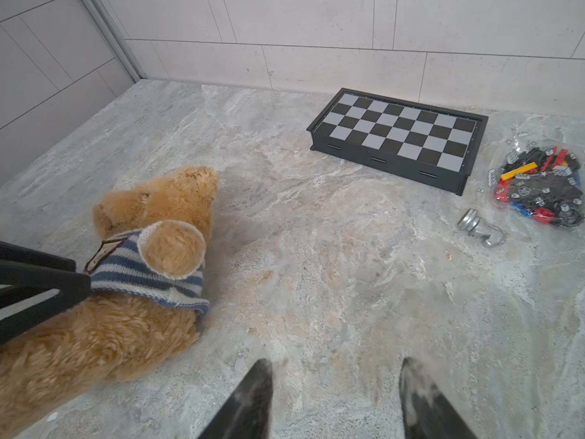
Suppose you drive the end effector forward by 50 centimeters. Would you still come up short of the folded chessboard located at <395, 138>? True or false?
False.
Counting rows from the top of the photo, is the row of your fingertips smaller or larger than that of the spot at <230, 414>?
The row number is smaller for the fingertips.
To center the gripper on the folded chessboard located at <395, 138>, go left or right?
Hmm, right.
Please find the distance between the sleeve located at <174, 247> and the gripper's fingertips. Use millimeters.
The gap is 193 millimeters.
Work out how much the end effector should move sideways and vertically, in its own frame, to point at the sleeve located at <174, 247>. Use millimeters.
Move the gripper 134 millimeters left and 32 millimeters down.
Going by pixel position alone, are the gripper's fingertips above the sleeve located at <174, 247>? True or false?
False.
